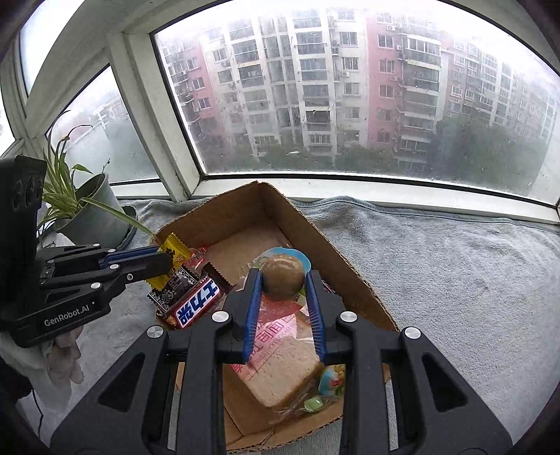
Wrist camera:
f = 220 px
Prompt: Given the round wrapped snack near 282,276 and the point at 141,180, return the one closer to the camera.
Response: The nearer one is the round wrapped snack near 282,276.

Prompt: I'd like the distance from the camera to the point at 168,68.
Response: Around 22.7 cm.

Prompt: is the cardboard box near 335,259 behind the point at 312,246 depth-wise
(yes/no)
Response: No

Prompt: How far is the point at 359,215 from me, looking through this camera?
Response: Close to 27.5 cm.

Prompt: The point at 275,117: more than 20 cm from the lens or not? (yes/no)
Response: Yes

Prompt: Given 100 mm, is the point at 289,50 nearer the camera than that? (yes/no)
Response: No

